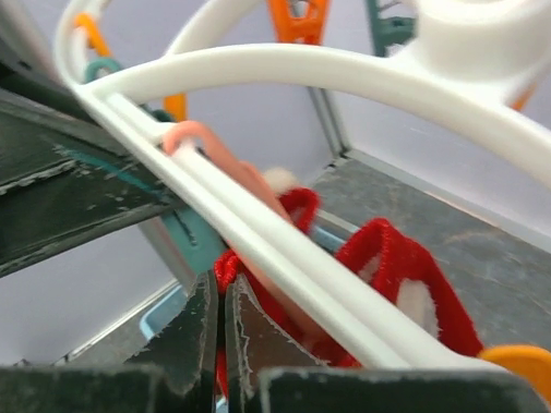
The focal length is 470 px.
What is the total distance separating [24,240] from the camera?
5.61 inches

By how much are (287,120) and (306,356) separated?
2.724 ft

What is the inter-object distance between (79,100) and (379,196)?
2.232 ft

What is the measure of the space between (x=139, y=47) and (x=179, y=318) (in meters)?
0.69

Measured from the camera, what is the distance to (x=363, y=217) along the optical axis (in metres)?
0.76

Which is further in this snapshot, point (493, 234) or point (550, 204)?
point (493, 234)

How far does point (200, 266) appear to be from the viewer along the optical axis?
0.499 ft

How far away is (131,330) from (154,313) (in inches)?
5.51

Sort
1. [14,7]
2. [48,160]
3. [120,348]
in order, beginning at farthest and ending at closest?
[120,348] → [14,7] → [48,160]

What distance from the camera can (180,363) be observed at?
0.08 meters

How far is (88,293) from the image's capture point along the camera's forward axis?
2.720 feet

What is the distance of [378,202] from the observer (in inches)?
30.49

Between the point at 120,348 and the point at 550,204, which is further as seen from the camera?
the point at 120,348

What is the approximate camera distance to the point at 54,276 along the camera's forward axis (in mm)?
782

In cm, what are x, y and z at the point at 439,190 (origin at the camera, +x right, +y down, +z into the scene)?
(24.6, -2.4, 74.3)

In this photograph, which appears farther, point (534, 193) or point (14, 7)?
point (534, 193)

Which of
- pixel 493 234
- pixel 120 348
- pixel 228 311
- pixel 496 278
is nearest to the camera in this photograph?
pixel 228 311

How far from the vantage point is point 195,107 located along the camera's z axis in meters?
0.79

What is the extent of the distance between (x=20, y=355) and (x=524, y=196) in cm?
84.6

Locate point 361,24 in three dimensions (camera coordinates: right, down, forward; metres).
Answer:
(0.118, -0.253, 0.683)

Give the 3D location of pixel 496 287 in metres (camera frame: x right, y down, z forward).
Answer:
(0.262, 0.097, 0.583)

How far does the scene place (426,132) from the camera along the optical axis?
2.359ft

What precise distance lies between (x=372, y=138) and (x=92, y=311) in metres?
0.60
